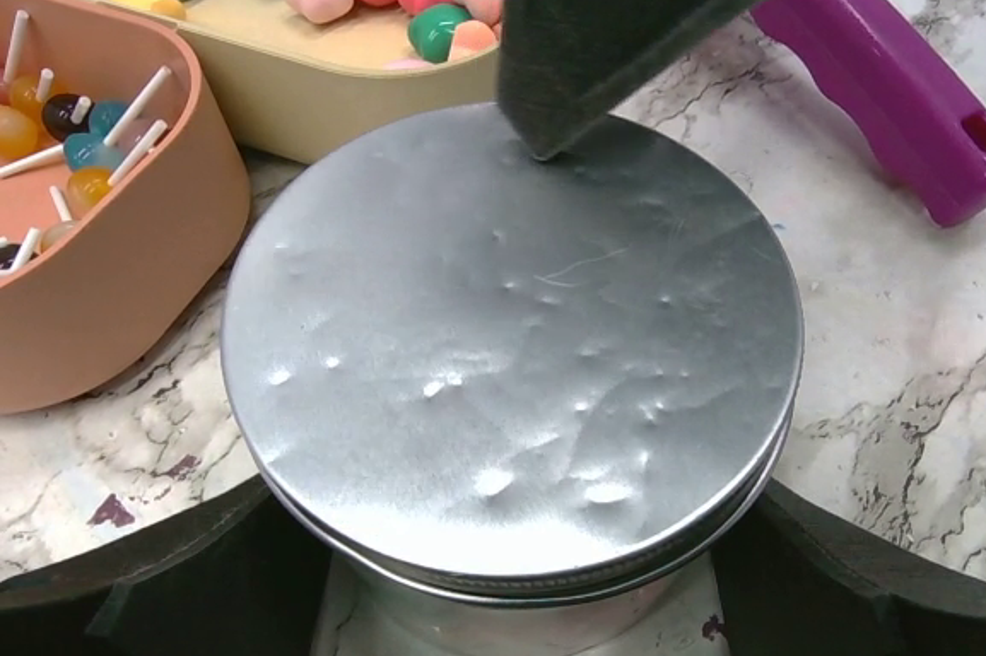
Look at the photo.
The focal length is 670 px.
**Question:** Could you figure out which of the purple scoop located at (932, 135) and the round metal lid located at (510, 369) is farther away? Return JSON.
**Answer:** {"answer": "purple scoop"}

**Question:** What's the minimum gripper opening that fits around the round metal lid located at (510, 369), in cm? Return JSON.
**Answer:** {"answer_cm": 8}

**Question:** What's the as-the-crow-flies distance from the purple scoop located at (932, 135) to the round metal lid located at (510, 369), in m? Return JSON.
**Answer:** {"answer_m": 0.17}

